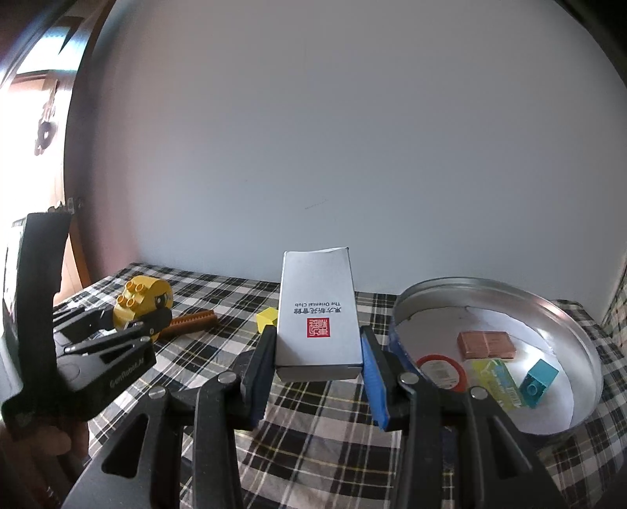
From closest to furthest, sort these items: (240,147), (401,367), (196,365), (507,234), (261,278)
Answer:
(401,367) < (196,365) < (507,234) < (240,147) < (261,278)

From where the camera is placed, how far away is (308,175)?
0.365 meters

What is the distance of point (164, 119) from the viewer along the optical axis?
0.388m

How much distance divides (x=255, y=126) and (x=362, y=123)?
18.2 cm

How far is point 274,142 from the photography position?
14.11 inches

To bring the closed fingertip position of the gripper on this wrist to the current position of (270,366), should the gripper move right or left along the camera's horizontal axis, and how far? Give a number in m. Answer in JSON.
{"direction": "left", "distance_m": 0.020}

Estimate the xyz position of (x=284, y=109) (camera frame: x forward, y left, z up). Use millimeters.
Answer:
(333, 52, 264)

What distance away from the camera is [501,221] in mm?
304

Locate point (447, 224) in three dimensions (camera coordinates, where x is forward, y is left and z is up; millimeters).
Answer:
(334, -208, 70)

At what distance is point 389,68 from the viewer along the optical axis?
26.3cm

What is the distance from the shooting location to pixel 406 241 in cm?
36.1

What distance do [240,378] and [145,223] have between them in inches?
23.82

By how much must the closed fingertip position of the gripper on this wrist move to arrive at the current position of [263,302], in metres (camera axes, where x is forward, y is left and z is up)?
(0.242, 0.084, -0.017)

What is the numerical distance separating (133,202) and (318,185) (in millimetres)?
507

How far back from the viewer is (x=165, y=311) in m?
0.178

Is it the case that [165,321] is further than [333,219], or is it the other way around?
[333,219]

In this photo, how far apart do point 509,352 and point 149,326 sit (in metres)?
0.359

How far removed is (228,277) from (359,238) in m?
0.268

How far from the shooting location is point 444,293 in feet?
0.982

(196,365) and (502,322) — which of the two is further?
(502,322)

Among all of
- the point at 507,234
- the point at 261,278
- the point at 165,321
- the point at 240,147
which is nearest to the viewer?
the point at 165,321

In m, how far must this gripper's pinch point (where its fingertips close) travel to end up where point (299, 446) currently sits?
0.106

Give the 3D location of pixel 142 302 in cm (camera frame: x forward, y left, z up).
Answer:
(15.4, 13.7, -2.7)

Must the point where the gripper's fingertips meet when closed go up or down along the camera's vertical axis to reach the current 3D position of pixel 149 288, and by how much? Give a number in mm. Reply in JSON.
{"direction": "up", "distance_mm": 20}

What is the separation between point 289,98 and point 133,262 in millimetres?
597

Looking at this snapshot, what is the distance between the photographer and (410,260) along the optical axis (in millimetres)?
370

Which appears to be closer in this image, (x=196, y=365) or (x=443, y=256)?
(x=196, y=365)
